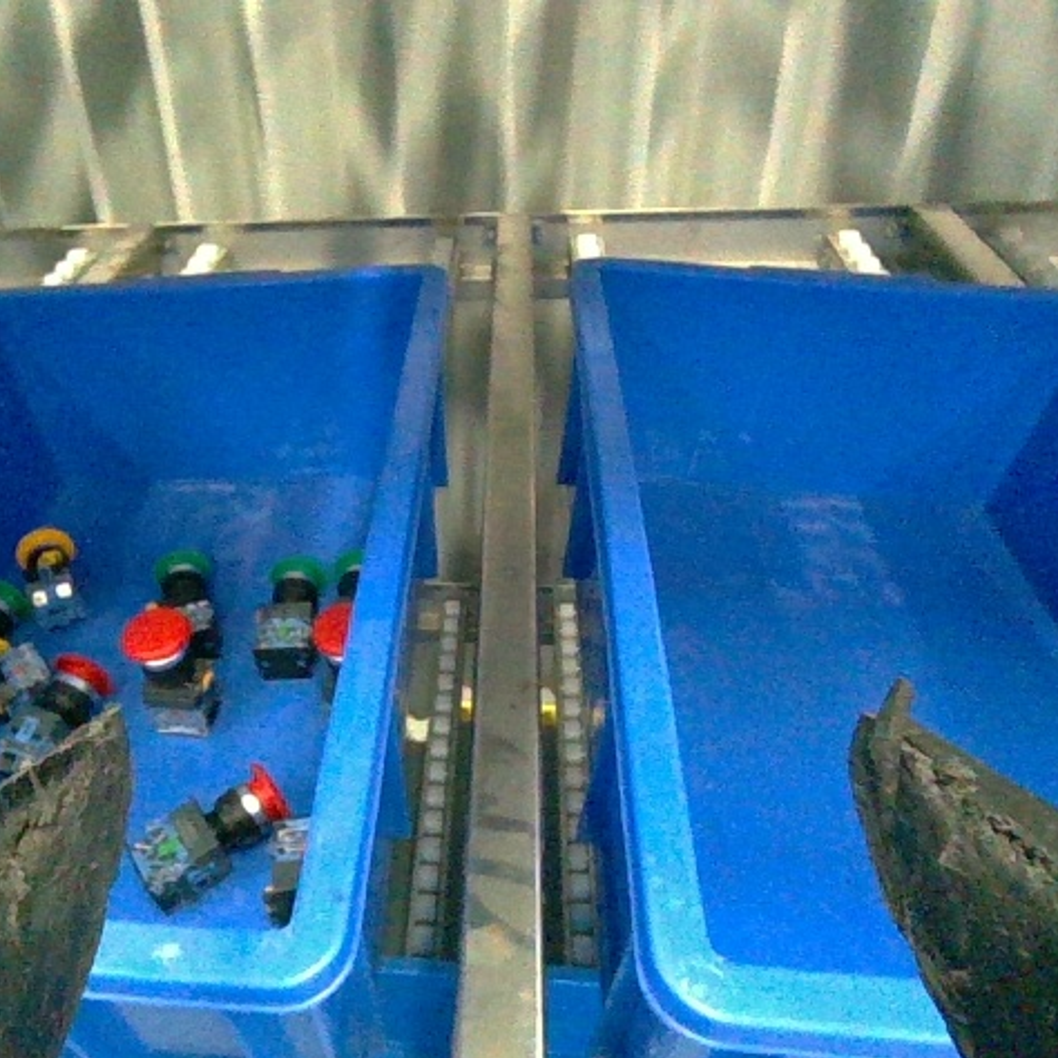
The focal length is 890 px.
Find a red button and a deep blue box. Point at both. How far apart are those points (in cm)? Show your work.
Red button: pixel (159, 635), depth: about 49.7 cm
Deep blue box: pixel (849, 481), depth: about 68.2 cm
Gap across the image: about 48.9 cm
Depth gap = 68.2 - 49.7 = 18.5 cm
Straight-line distance = sqrt(gap across the image^2 + depth gap^2) = sqrt(48.9^2 + 18.5^2) = 52.3 cm
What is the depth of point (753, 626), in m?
0.59
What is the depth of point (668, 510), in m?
0.69
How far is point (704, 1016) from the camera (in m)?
0.23
